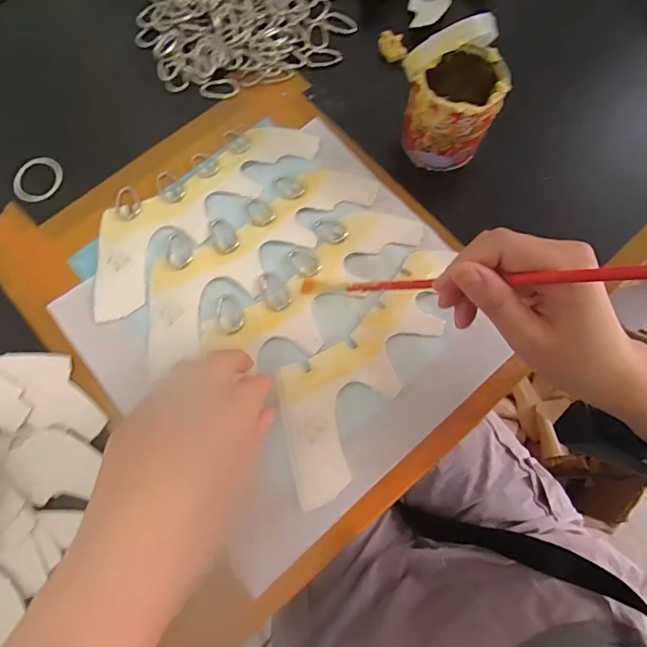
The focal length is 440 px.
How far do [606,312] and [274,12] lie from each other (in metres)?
0.400

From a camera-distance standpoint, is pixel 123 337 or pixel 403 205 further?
pixel 403 205

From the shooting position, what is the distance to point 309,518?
0.297 m

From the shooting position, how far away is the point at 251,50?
0.411m

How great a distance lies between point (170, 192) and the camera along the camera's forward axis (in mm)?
372

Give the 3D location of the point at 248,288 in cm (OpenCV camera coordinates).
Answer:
(-5.9, -2.7, 34.6)

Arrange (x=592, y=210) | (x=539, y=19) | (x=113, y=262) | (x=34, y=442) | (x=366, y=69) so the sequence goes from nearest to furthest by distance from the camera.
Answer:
(x=34, y=442) → (x=113, y=262) → (x=366, y=69) → (x=539, y=19) → (x=592, y=210)

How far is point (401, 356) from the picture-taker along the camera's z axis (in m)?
0.330

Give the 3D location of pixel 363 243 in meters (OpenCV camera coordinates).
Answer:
(0.032, -0.064, 0.356)

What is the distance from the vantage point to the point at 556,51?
532 mm

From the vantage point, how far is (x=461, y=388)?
0.319 metres

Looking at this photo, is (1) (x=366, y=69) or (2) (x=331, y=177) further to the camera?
(1) (x=366, y=69)

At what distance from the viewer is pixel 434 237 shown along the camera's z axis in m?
0.357

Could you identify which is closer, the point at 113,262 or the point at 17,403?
the point at 17,403

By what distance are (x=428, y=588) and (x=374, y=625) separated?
0.058 metres

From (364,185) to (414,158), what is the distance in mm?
50

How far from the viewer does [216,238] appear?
1.179 ft

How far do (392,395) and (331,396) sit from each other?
0.044 m

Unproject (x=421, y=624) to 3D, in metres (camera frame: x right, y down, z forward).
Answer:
(0.083, 0.256, 0.383)

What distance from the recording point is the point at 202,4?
42.3 cm

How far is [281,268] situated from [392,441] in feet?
0.510

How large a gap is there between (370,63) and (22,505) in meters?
0.460

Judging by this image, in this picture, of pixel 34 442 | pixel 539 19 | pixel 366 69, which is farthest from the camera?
pixel 539 19
